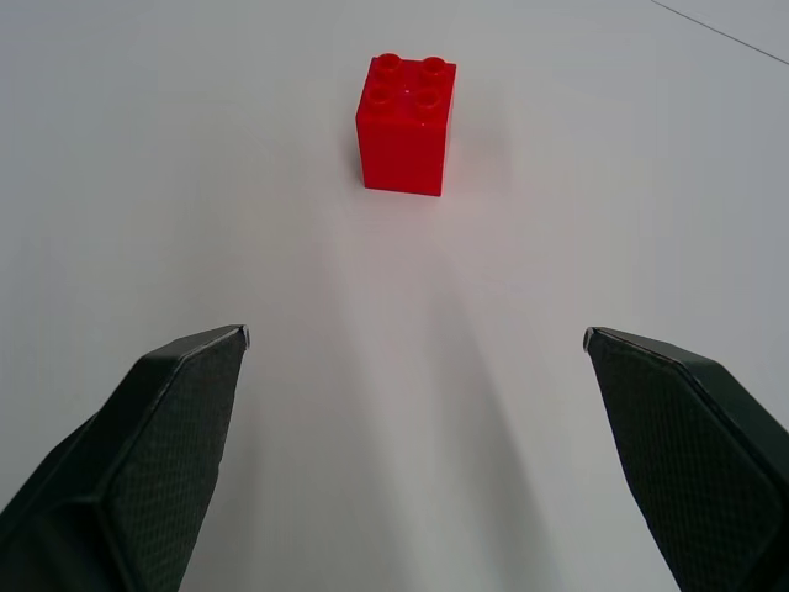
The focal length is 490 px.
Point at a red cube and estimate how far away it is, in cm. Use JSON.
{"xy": [407, 106], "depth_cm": 16.2}
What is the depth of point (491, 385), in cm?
14.7
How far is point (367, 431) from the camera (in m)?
0.14
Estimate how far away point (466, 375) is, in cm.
15.0
